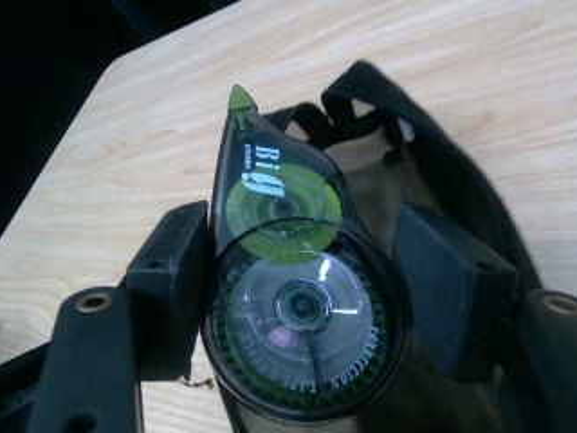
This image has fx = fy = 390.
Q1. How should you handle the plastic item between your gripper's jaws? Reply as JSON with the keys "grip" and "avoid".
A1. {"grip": "close the jaws gently on the sides of the rounded body", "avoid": "squeezing hard enough to crack the plastic case or pressing on the pointed tip"}

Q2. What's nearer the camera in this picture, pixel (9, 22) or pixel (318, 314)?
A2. Pixel (318, 314)

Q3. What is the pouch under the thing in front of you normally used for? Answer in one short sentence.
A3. It is normally used for storing and carrying small items.

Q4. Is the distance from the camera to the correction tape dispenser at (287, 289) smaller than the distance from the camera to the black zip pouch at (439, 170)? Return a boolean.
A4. True

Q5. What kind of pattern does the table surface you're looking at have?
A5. Light wood grain

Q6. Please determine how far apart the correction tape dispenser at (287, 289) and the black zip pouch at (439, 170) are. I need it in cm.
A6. 13.4 cm

